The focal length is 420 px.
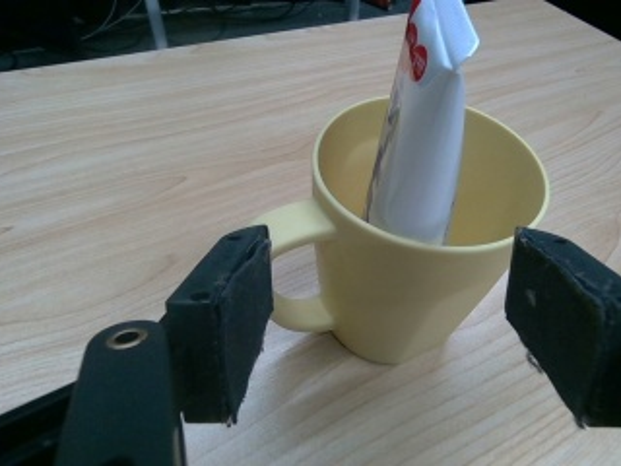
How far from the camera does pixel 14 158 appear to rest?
0.290 metres

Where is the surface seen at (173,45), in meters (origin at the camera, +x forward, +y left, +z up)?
(1.671, 0.522, 0.721)

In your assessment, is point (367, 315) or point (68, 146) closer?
point (367, 315)

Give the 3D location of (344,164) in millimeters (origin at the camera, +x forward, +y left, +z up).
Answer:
(183, -15, 30)

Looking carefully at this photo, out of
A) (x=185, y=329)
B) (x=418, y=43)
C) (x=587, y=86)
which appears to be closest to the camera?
(x=185, y=329)

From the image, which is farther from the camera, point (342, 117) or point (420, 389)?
point (420, 389)

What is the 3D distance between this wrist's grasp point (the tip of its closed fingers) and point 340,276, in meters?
0.052

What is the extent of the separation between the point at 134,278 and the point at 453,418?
17.6 centimetres

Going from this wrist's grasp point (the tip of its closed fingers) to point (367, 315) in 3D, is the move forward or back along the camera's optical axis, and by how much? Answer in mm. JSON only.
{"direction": "forward", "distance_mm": 58}

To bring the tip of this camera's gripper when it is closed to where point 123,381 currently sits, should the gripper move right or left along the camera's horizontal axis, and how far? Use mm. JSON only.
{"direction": "left", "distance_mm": 45}

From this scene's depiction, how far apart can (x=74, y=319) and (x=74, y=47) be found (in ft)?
4.875

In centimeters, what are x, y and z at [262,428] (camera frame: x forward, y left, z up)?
(18.5, 2.0, -8.5)

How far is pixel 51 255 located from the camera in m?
0.242

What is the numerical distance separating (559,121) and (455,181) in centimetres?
30.5

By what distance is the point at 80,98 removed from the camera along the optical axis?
33.7 centimetres

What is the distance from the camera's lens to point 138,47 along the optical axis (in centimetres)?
162.6

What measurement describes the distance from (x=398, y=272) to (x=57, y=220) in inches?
8.42

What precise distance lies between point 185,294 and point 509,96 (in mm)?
388

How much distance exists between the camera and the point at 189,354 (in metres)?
0.072

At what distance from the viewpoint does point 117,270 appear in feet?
0.774

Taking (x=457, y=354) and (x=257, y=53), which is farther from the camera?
(x=257, y=53)

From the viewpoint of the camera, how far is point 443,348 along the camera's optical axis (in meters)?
0.211

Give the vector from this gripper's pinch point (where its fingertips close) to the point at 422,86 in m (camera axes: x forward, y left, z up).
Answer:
(-0.018, -0.005, 0.041)

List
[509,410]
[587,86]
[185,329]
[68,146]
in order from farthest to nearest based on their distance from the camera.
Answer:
[587,86]
[68,146]
[509,410]
[185,329]

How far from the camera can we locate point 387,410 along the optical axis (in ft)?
0.626

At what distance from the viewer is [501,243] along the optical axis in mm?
125

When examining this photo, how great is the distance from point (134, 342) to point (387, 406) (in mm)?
154
